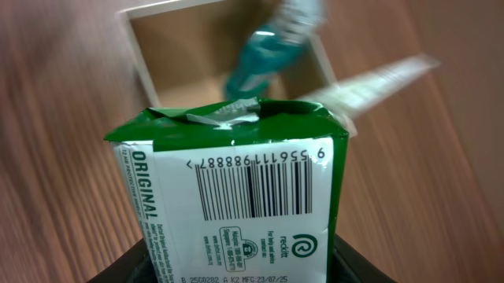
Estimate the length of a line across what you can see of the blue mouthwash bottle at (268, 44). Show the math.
Physical span ≈ 4.3 cm
Opposite edges: (255, 32), (288, 63)
Span in the image = √((288 − 255)² + (63 − 32)²) = 45 px
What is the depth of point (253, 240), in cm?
6.2
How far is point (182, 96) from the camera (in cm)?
33.3
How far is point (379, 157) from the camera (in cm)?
41.3
